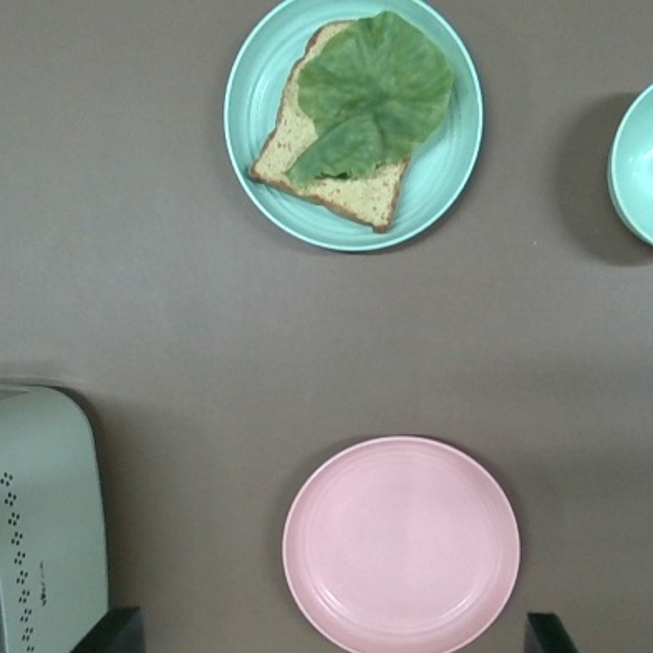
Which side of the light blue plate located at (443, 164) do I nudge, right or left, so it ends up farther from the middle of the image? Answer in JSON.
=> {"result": "left"}
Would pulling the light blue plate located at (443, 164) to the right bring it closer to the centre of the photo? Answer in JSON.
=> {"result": "no"}
